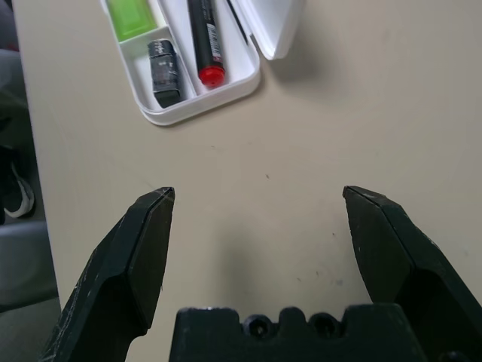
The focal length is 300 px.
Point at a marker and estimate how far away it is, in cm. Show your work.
Location: (212, 72)
Edges: (194, 44), (219, 41)
Apparent size = sqrt((219 - 194)^2 + (44 - 41)^2) = 25 px
Actual size: about 1.7 cm
Depth = focal length * actual size / apparent size = 300 * 1.7 / 25 = 20.4 cm
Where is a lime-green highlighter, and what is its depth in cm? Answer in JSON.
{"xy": [132, 19], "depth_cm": 20.8}
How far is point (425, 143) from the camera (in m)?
0.18
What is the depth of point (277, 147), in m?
0.19
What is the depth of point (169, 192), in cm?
11.4
